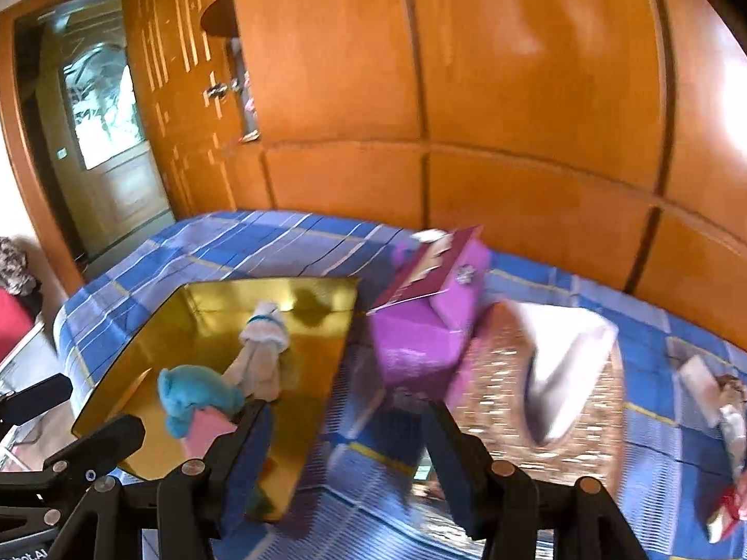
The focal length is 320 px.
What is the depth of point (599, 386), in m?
0.143
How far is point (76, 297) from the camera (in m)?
0.592
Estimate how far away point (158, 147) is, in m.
1.464
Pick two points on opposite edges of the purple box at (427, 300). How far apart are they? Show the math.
Real size ≈ 12.7 cm
Opposite edges: (397, 387), (451, 232)
Size in pixels = sqrt((451 - 397)^2 + (387 - 232)^2) = 164 px
